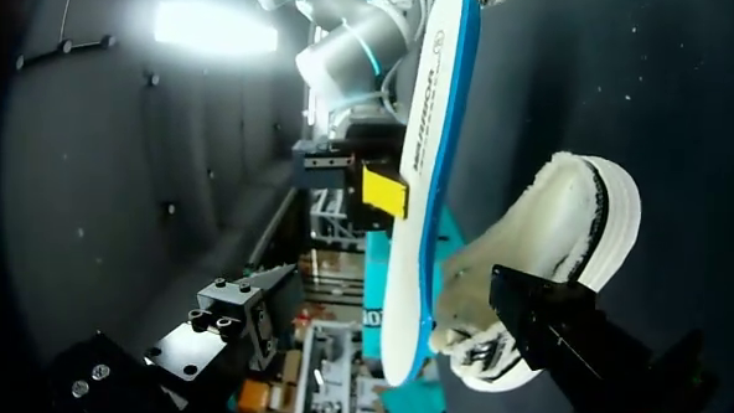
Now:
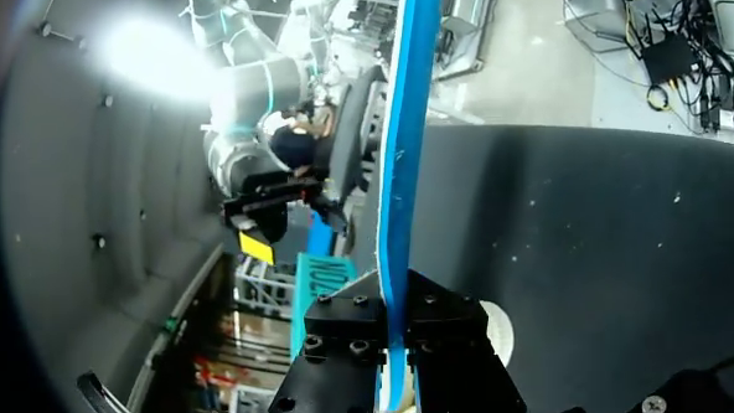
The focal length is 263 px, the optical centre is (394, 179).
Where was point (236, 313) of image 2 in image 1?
[313, 250]
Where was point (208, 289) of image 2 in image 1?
[285, 230]
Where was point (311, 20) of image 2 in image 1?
out of view
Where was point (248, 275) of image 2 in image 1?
[324, 212]
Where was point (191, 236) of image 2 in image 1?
[263, 183]
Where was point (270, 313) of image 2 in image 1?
[347, 246]
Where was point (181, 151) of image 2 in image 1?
[242, 106]
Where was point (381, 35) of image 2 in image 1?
out of view
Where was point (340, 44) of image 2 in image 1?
out of view
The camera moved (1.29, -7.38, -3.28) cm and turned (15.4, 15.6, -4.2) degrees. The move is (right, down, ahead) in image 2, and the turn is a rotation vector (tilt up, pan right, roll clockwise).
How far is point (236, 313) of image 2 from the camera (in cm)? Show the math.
In image 1: (313, 250)
Lens distortion: too large to triangulate
Estimated depth: about 354.3 cm
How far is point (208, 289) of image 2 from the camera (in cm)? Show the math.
In image 1: (285, 230)
Lens distortion: too large to triangulate
Estimated depth: about 373.5 cm
